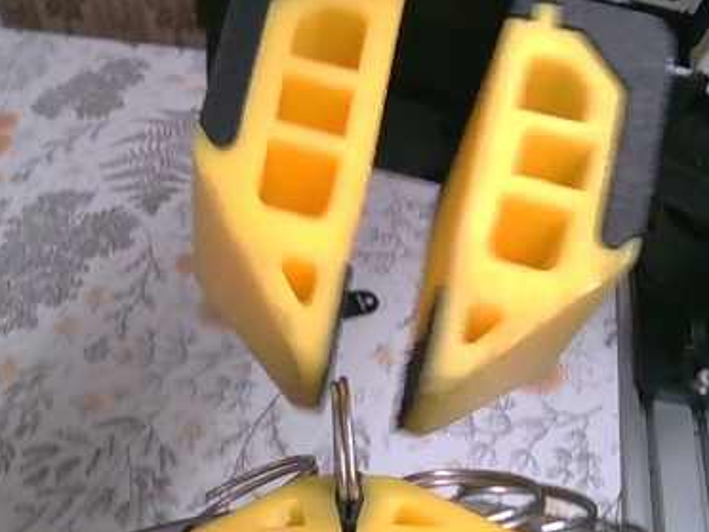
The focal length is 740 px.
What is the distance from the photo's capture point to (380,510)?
0.266 feet

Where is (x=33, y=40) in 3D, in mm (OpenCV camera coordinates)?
(-351, -246, 791)

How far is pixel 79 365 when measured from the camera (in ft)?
1.521

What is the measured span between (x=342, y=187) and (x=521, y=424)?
0.361 m

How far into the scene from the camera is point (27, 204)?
581 millimetres

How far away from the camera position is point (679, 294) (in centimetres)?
48.0

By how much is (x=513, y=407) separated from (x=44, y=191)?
0.403 m

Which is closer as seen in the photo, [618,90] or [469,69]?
[618,90]

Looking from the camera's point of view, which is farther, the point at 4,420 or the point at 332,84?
the point at 4,420

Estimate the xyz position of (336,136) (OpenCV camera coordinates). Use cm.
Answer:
(-0.3, -1.9, 10.6)

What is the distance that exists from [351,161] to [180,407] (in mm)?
365

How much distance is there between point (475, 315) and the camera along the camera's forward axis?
4.04 inches

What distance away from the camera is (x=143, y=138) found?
0.652 metres

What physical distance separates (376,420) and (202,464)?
10.2 centimetres

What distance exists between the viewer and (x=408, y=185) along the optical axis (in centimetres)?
60.2

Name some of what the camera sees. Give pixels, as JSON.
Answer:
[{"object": "keyring", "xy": [528, 510]}]

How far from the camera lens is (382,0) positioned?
0.373ft

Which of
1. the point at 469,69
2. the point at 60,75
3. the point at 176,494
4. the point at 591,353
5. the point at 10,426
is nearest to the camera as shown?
the point at 469,69
